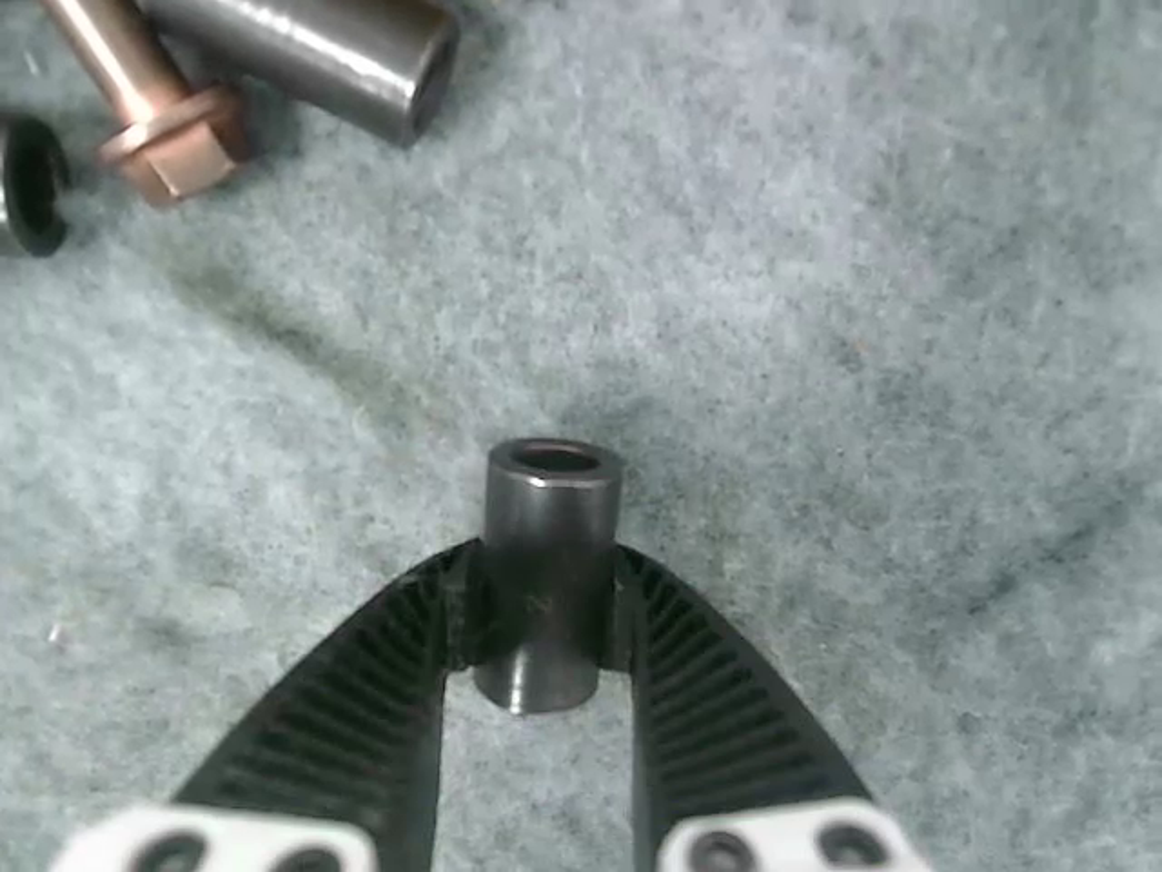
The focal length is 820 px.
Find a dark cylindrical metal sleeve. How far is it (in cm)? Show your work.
Location: (554, 518)
Edges: (545, 712), (552, 437)
Size in the image = √((552 - 545)² + (712 - 437)²) = 275 px
Actual size ≈ 3.9 cm
Distance from the camera = focal length · actual size / size in the image = 820 · 3.9 / 275 = 11.6 cm
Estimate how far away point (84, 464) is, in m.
0.122
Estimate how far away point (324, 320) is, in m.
0.121
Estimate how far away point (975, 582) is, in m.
0.136
